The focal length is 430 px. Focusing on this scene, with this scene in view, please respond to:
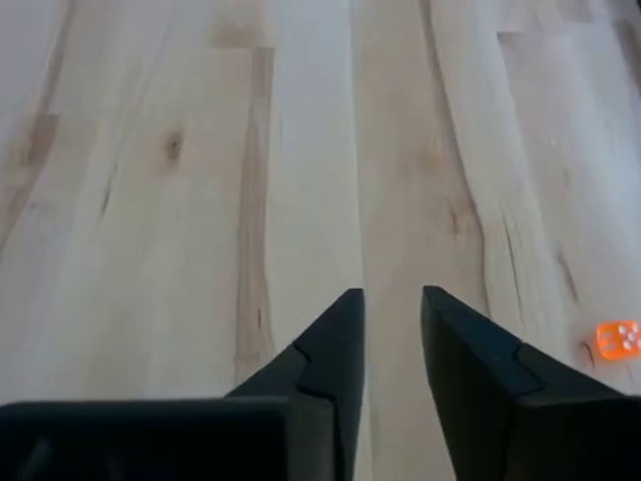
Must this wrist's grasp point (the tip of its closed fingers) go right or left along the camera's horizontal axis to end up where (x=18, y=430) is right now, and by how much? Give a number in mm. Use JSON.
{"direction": "left", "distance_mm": 44}

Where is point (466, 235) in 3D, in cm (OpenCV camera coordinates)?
(6.8, -0.2, 19.7)

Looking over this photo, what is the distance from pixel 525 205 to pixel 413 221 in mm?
56

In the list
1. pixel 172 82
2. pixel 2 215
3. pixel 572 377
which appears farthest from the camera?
pixel 172 82

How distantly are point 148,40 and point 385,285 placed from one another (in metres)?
0.195

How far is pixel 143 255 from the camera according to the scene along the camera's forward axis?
20.1cm

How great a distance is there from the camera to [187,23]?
10.24 inches

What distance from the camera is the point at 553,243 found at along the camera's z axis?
0.194m

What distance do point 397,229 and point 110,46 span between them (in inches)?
7.64

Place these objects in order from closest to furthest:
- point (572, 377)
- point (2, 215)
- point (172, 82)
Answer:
point (572, 377) < point (2, 215) < point (172, 82)

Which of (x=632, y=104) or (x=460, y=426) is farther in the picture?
(x=632, y=104)

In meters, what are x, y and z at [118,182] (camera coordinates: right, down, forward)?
(-0.097, -0.028, 0.217)

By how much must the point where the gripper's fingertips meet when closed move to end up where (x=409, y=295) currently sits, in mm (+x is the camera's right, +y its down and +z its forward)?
(19, 6, 79)

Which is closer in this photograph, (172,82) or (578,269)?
(578,269)

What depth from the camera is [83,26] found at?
26.2 cm

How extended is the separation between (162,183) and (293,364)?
0.170m

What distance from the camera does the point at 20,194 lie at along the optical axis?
0.216 m

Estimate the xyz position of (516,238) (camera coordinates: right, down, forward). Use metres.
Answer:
(0.092, -0.001, 0.196)

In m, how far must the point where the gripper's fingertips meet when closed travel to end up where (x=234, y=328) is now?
0.097

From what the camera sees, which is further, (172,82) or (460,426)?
(172,82)

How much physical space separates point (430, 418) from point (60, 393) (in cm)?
14.5

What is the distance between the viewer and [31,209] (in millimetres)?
213

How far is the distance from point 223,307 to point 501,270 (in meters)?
0.123

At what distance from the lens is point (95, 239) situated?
205 millimetres

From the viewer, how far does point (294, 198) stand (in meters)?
0.209

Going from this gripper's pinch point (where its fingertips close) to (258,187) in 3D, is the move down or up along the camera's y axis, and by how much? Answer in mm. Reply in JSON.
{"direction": "up", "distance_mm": 44}

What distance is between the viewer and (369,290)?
0.620 ft
